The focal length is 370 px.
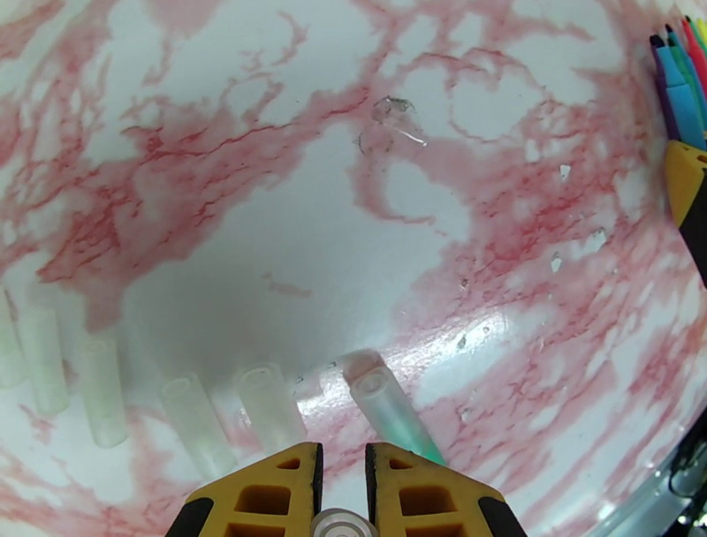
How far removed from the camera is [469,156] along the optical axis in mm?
114

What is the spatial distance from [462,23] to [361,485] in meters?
0.18

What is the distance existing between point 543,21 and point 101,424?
0.23m

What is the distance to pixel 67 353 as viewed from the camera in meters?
0.10

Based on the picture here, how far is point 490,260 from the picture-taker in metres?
0.12

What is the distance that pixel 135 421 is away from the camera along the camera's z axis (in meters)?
0.11

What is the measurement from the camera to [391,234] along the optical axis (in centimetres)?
11.4

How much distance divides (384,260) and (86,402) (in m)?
0.12

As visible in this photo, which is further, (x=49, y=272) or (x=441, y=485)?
(x=49, y=272)

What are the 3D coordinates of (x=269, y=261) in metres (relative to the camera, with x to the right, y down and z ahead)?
(-0.022, -0.003, 0.108)

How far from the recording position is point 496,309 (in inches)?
5.09

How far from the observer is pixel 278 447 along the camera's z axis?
0.402ft

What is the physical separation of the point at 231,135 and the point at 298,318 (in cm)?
5.8

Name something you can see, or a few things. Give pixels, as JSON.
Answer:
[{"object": "clear pen cap", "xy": [343, 525]}]

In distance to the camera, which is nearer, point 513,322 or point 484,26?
point 484,26

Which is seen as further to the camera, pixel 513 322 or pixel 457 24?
pixel 513 322

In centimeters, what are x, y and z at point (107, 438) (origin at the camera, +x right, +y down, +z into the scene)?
(-9.0, 6.2, 10.8)

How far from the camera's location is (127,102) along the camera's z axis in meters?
0.09
